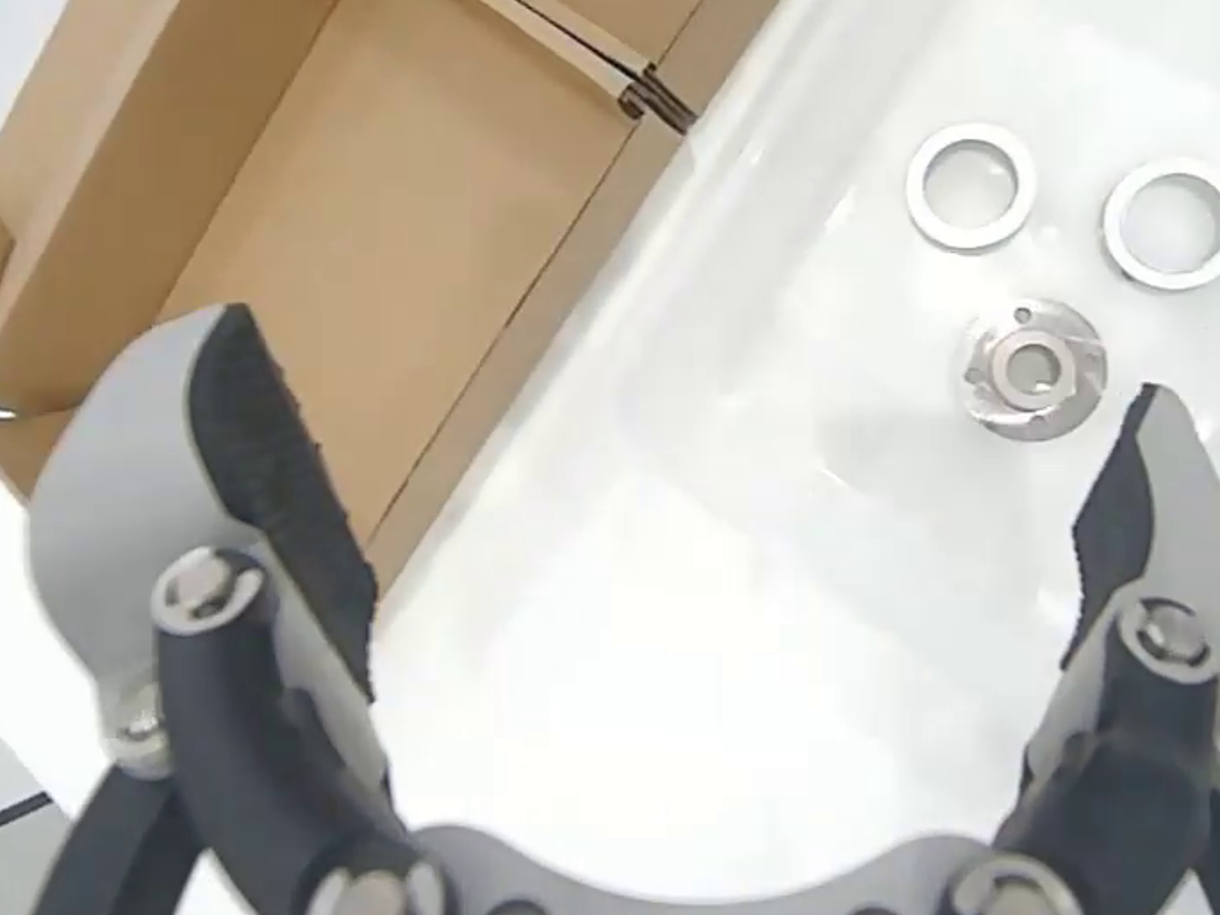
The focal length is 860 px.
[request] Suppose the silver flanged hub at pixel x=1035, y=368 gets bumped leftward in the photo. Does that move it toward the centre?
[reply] yes
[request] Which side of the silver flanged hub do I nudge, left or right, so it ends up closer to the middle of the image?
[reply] right
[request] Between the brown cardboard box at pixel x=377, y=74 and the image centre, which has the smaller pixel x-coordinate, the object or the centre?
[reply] the object
